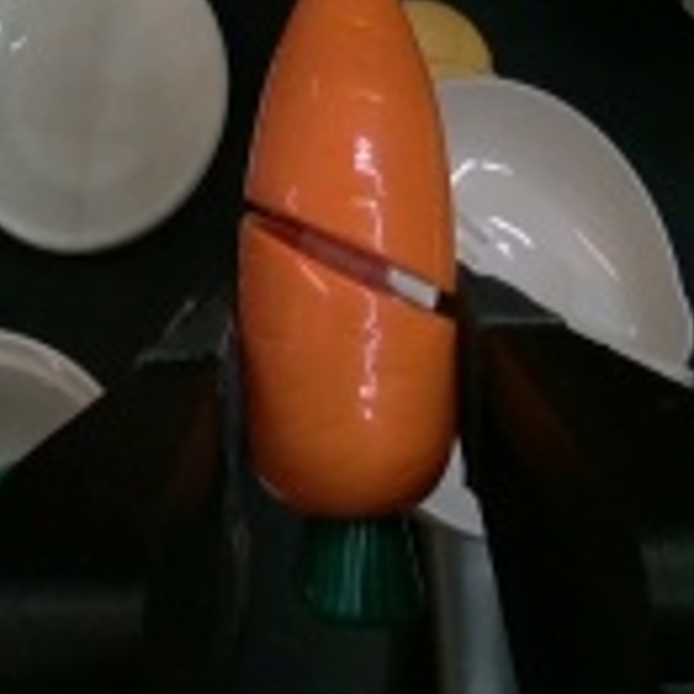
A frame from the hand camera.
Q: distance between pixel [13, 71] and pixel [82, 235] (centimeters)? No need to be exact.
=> ~6 cm
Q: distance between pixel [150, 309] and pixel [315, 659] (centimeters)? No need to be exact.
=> ~10 cm
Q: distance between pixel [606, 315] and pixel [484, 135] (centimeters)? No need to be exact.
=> ~6 cm
